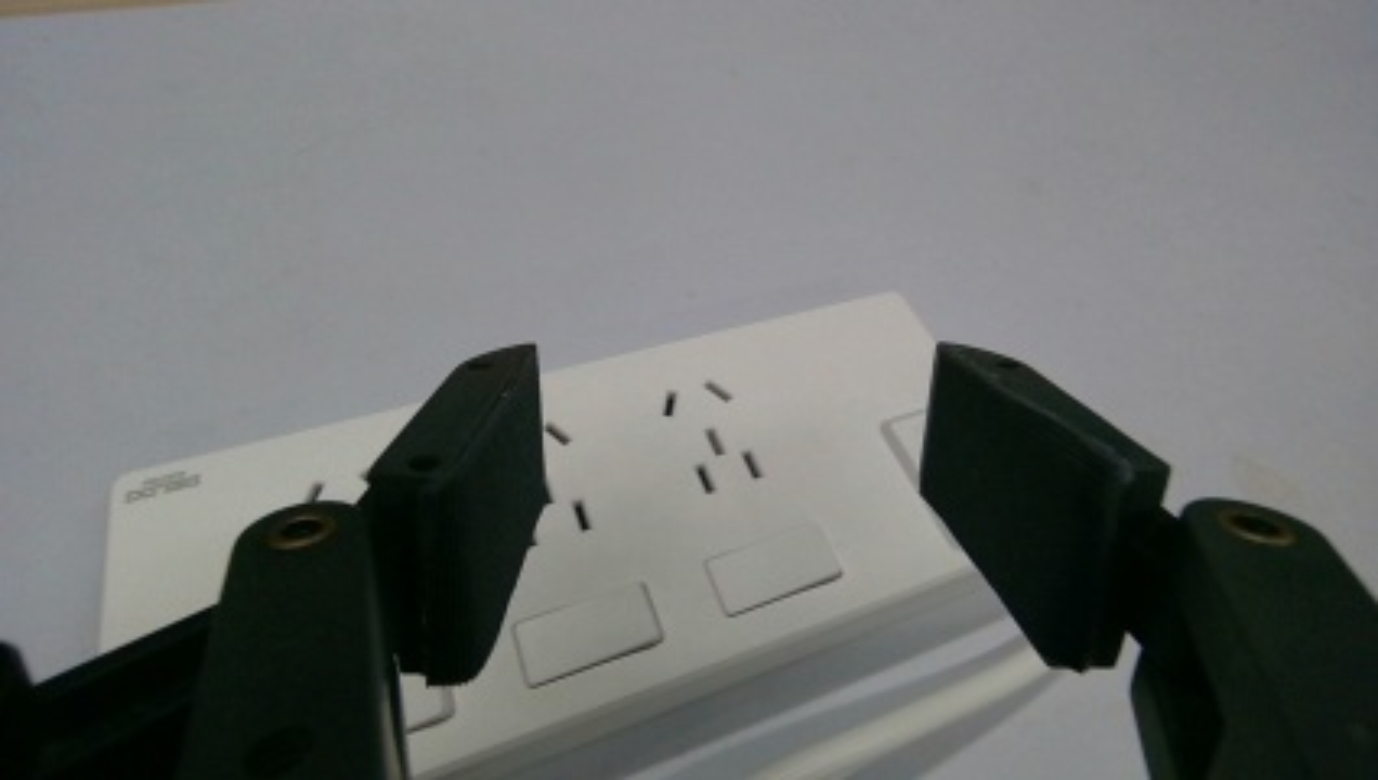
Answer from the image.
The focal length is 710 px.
Give me the range from the camera to the square main button at (589, 632).

about 0.151 m

Measure the width of the square main button at (589, 632) from the image.

about 0.014 m

longest dimension the square main button at (589, 632)

about 0.029 m

